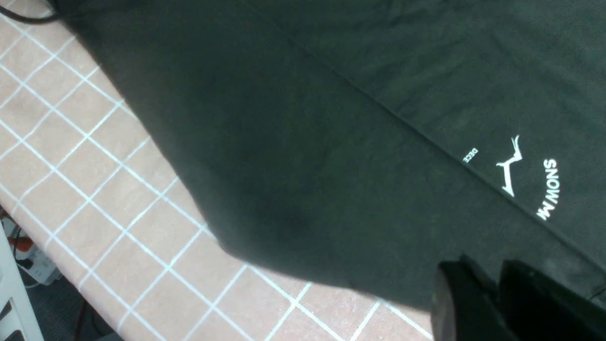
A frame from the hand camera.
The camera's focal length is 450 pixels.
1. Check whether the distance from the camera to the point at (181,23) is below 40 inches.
Yes
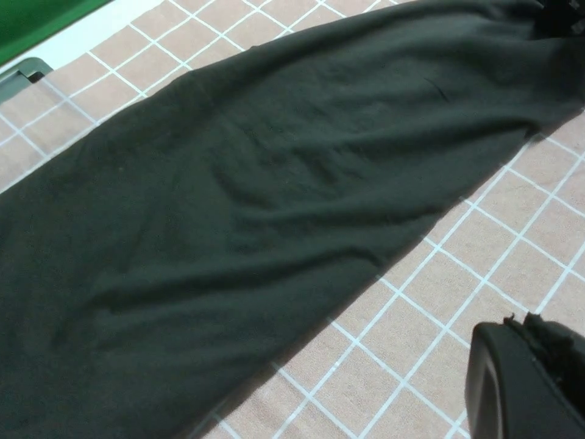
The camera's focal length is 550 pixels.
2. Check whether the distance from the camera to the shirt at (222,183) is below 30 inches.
Yes
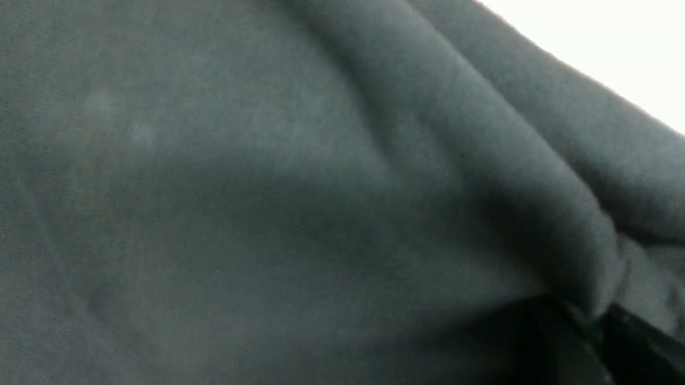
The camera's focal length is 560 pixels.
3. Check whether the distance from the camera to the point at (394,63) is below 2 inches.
No
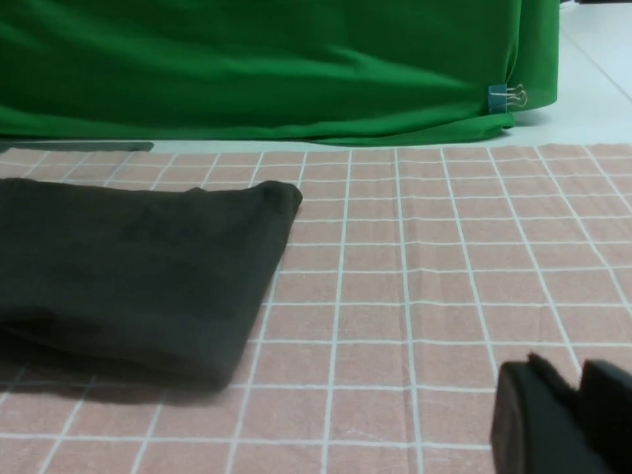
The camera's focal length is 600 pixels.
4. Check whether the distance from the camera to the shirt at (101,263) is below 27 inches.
Yes
